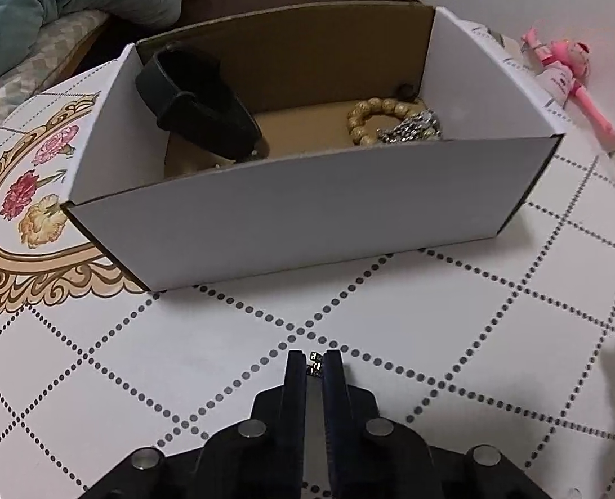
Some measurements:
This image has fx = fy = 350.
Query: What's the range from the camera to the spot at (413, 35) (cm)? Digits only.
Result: 17.1
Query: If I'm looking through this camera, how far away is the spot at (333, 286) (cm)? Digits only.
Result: 15.0
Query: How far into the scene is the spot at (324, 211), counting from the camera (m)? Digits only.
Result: 0.118
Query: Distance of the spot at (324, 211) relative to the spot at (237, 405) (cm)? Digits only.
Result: 8.3
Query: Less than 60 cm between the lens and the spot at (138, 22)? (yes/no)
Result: no
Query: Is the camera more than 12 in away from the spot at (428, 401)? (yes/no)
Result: no
